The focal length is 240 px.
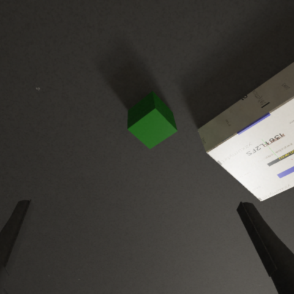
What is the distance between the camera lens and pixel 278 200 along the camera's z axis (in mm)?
257

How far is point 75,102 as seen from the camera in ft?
0.558

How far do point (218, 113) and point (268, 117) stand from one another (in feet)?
0.121

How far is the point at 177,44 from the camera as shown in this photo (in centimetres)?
15.0

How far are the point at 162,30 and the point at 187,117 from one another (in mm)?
66

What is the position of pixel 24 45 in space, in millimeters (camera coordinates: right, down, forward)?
(-77, -64, 142)

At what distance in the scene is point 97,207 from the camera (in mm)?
252

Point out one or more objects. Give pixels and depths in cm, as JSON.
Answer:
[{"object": "block", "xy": [151, 120], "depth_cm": 15.6}]

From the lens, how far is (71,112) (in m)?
0.175

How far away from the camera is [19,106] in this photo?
6.64 inches

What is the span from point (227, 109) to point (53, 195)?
0.598 feet

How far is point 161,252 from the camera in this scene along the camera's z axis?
320 mm

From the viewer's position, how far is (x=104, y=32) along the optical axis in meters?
0.141

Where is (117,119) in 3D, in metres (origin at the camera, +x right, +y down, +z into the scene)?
(-0.024, -0.022, 0.182)
